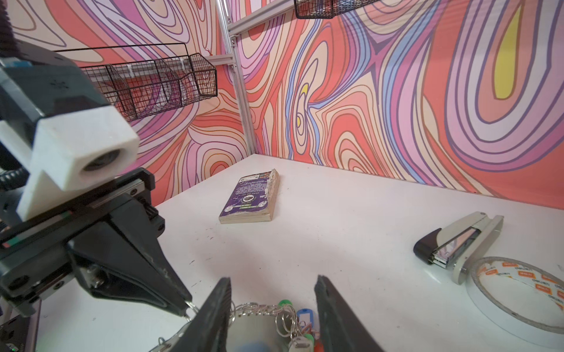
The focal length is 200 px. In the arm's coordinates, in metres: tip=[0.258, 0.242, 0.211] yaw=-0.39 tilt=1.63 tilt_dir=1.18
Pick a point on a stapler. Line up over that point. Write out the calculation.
Stapler: at (457, 245)
Spot straight below the gripper: below the picture
Offset right in the picture ~ 0.255 m
Offset up in the picture ~ 0.162 m
Picture right, in the arm's axes = (cos(yaw), sin(yaw)) = (cos(-0.39), sin(-0.39)) = (0.925, -0.380)
Picture up, in the arm's axes = (-sin(yaw), cos(yaw)) = (0.380, 0.925)
Move = offset right * picture right + offset up * picture up = 0.255 * (0.925, -0.380) + 0.162 * (0.380, 0.925) = (0.297, 0.053) m
Target = tip + move = (0.258, 0.242) + (0.297, 0.053) = (0.555, 0.295) m
Distance to move = sqrt(0.297**2 + 0.053**2) = 0.302 m
Already lined up (within 0.02 m)? 0.302 >= 0.02, so no
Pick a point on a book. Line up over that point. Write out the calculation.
Book: at (249, 206)
Spot straight below the gripper: below the picture
Offset right in the picture ~ -0.077 m
Offset up in the picture ~ 0.354 m
Picture right, in the arm's axes = (cos(yaw), sin(yaw)) = (cos(-0.39), sin(-0.39)) = (0.925, -0.380)
Picture up, in the arm's axes = (-sin(yaw), cos(yaw)) = (0.380, 0.925)
Move = offset right * picture right + offset up * picture up = -0.077 * (0.925, -0.380) + 0.354 * (0.380, 0.925) = (0.063, 0.357) m
Target = tip + move = (0.258, 0.242) + (0.063, 0.357) = (0.321, 0.599) m
Distance to move = sqrt(0.063**2 + 0.357**2) = 0.363 m
Already lined up (within 0.02 m)? 0.363 >= 0.02, so no
